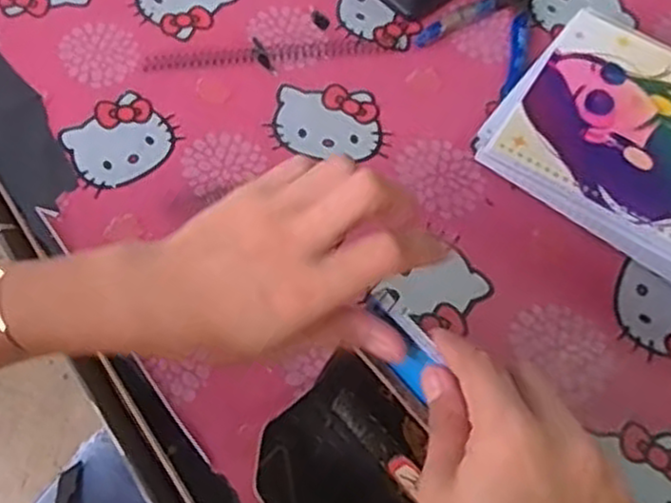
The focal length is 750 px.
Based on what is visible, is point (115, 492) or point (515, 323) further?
point (115, 492)

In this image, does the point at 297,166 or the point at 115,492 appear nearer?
the point at 297,166

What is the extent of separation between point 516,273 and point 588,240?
62 millimetres

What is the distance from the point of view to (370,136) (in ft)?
1.97

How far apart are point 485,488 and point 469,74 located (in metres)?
0.41

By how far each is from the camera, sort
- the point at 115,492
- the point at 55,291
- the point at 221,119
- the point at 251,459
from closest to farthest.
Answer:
the point at 55,291, the point at 251,459, the point at 221,119, the point at 115,492

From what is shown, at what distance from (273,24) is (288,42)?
22mm

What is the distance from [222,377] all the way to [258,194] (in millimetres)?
184

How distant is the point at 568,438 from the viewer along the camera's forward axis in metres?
0.31

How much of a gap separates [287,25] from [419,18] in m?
0.11

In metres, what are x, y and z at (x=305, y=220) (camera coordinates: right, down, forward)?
(-0.015, -0.014, 0.343)

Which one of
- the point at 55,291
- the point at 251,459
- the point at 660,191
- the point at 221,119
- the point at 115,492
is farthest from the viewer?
the point at 115,492

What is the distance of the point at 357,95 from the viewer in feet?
2.02

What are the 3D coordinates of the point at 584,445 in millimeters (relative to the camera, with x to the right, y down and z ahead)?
(92, 74, 308)

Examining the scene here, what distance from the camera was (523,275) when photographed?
56.6 cm

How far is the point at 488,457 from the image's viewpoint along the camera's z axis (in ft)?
0.99

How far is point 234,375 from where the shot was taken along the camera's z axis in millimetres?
496

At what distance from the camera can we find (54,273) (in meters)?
0.35

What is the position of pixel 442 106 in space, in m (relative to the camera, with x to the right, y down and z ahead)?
(0.081, -0.116, 0.621)

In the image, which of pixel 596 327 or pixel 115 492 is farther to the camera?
pixel 115 492

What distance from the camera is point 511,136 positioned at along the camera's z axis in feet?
1.73

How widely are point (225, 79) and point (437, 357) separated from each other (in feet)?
1.10

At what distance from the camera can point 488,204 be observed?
0.59 m
